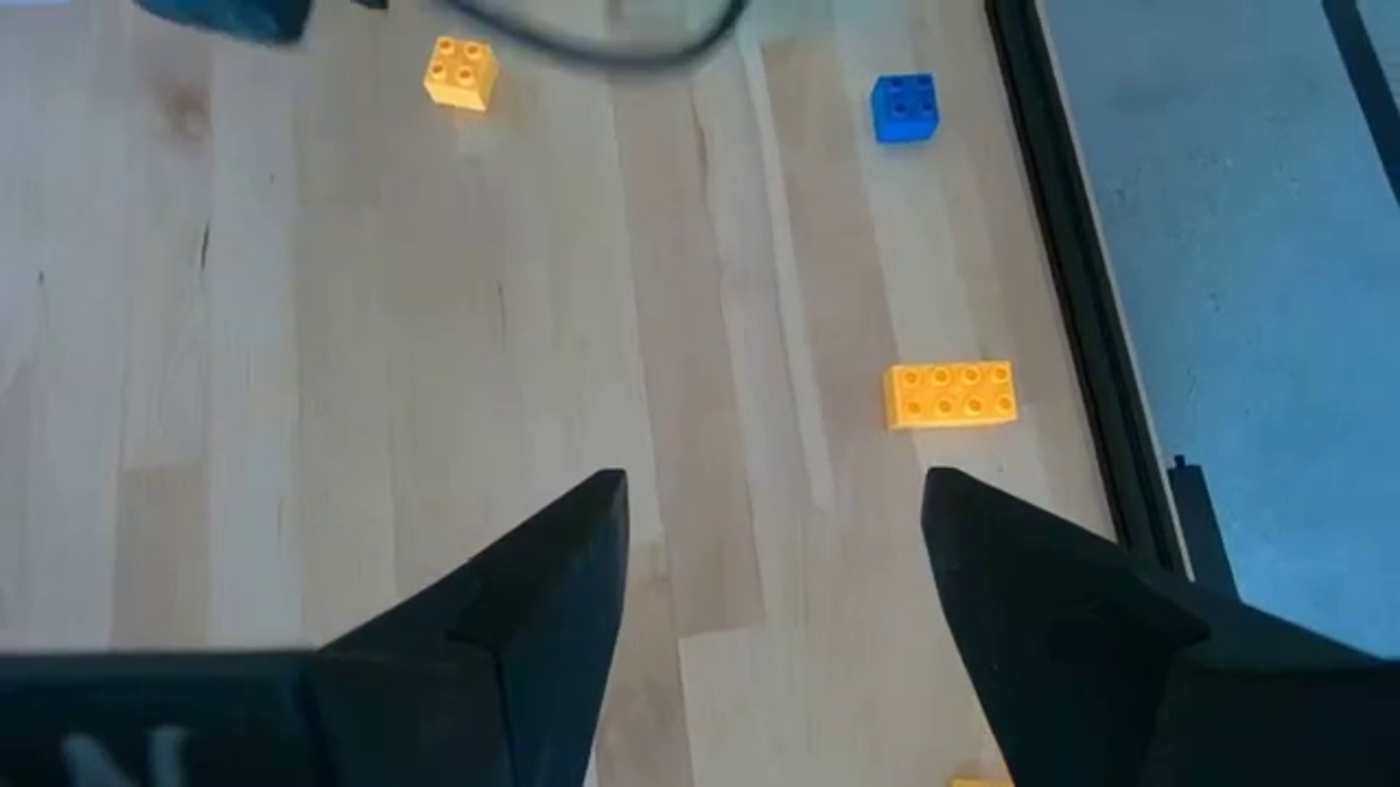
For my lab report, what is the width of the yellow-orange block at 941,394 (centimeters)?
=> 3.3 centimeters
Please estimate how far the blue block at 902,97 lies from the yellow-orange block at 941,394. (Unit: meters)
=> 0.178 meters
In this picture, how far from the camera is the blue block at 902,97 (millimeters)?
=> 412 millimeters
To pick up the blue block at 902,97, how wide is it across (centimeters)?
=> 3.7 centimeters
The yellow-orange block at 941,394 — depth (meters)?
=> 0.377 meters
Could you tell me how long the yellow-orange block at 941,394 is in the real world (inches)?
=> 2.7 inches
